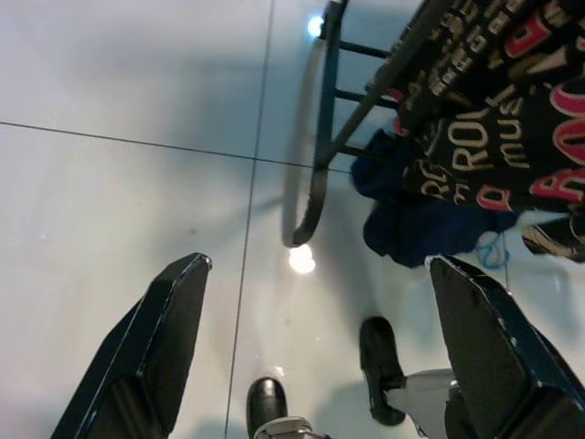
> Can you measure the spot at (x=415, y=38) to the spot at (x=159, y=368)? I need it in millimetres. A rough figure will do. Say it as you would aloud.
three hundred sixty-one millimetres
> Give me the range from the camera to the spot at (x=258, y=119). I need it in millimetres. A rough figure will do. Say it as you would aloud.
six hundred ninety-five millimetres
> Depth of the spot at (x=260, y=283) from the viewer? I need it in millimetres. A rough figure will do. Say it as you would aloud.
six hundred thirty-two millimetres
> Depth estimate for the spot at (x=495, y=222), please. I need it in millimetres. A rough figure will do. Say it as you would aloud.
seven hundred fifty millimetres
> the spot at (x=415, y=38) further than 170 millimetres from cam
yes
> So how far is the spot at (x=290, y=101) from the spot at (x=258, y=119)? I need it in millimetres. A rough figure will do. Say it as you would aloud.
seventy-four millimetres
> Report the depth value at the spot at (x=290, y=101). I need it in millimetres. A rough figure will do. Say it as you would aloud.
seven hundred twelve millimetres
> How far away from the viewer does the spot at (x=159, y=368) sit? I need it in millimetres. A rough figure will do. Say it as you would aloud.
seventy-four millimetres
